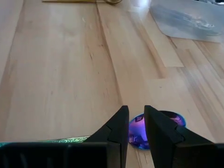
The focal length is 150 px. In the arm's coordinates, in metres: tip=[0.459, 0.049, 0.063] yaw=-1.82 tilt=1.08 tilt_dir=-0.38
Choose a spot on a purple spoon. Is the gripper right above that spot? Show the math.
Purple spoon: pixel (140, 132)
Where the gripper would land: (118, 144)
Error right in the image ≈ 0.021 m
Error up in the image ≈ 0.011 m
Image right, in the arm's axes = (cos(yaw), sin(yaw)) = (cos(-1.82), sin(-1.82)) = (-0.247, -0.969)
Image up, in the arm's axes = (-sin(yaw), cos(yaw)) = (0.969, -0.247)
Move = error right × image right + error up × image up = 0.021 × (-0.247, -0.969) + 0.011 × (0.969, -0.247) = (0.005, -0.023) m
Target = tip + move = (0.459, 0.049) + (0.005, -0.023) = (0.464, 0.026) m
Length of the move = √(0.005² + (-0.023)²) = 0.024 m
Lined up (within 0.02 m)? 0.024 ≥ 0.02, so no
